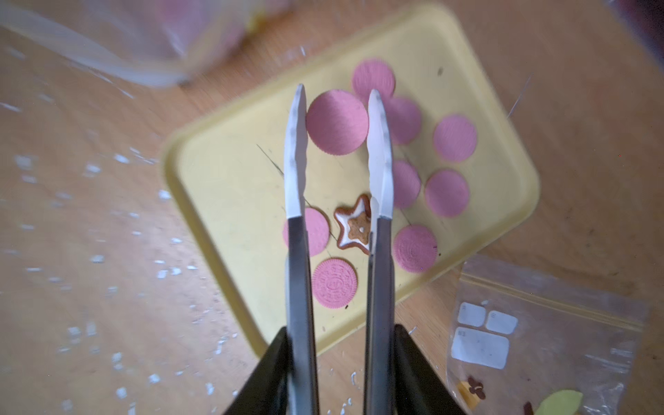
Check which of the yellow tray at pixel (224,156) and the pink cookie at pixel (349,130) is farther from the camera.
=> The yellow tray
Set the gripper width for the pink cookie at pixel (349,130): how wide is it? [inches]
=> 1.3 inches
